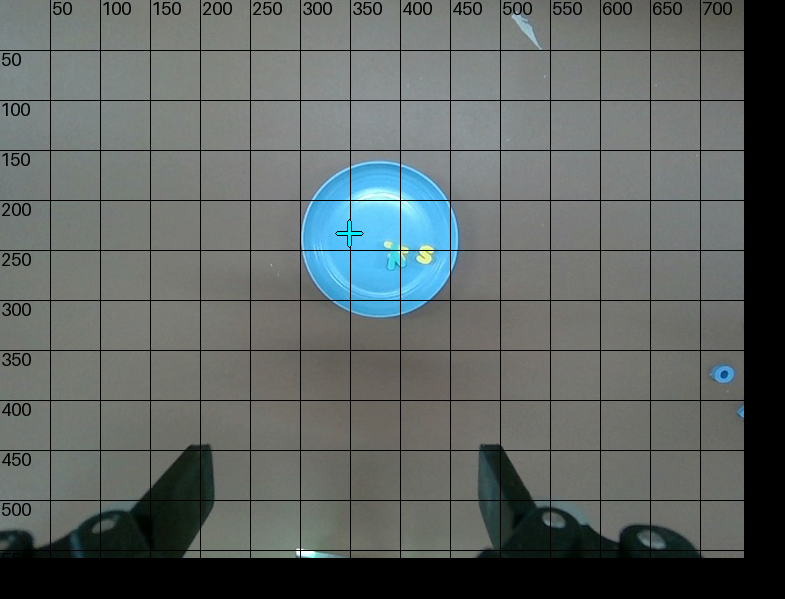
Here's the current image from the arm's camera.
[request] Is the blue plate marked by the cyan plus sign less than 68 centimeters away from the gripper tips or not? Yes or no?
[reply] Yes.
